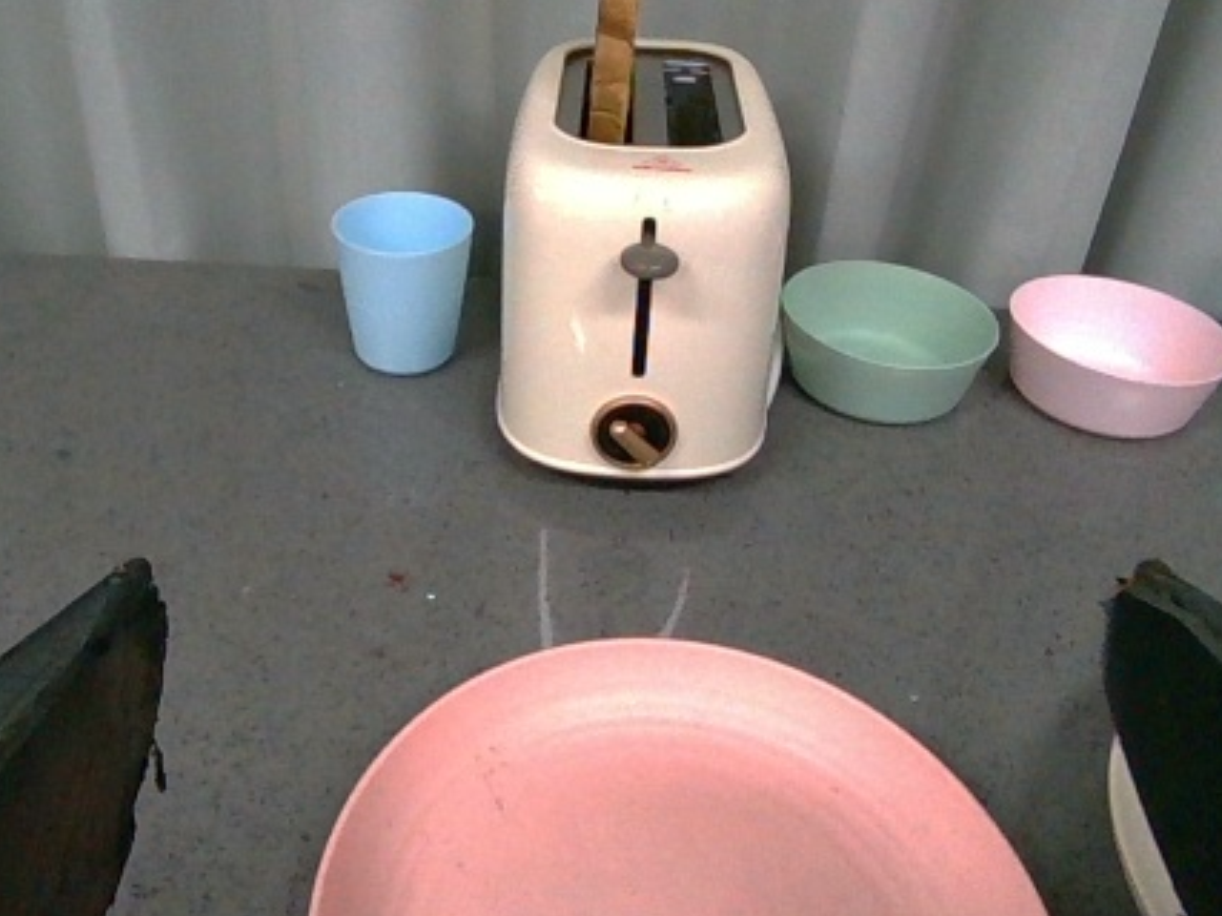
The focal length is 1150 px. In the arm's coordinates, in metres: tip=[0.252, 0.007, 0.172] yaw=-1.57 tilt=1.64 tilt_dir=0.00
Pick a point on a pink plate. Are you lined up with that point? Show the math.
Pink plate: at (688, 845)
Going straight down, the gripper lands: below the picture
Error right in the picture ~ 0.054 m
Error up in the picture ~ 0.200 m
Picture right, in the arm's axes = (cos(yaw), sin(yaw)) = (cos(-1.57), sin(-1.57)) = (0.001, -1.000)
Picture up, in the arm's axes = (-sin(yaw), cos(yaw)) = (1.000, 0.001)
Move = error right * picture right + error up * picture up = 0.054 * (0.001, -1.000) + 0.200 * (1.000, 0.001) = (0.200, -0.054) m
Goal = tip + move = (0.252, 0.007) + (0.200, -0.054) = (0.452, -0.047) m
Length of the move = sqrt(0.200**2 + (-0.054)**2) = 0.207 m
Lined up (within 0.02 m)? 0.207 >= 0.02, so no
